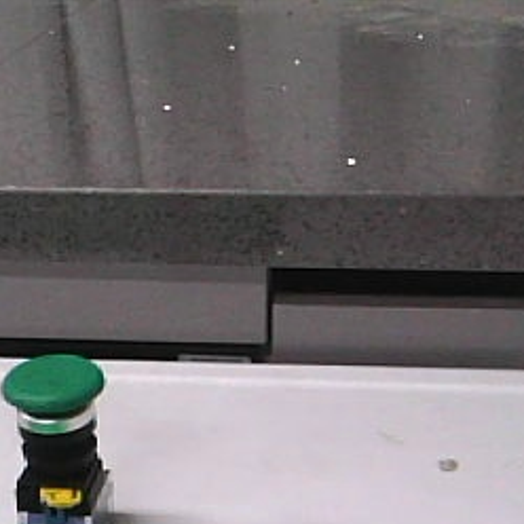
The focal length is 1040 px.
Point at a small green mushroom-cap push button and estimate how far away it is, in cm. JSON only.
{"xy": [53, 383], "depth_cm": 38.2}
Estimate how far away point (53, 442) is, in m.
0.38
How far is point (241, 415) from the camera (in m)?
0.51
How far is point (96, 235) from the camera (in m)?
0.52
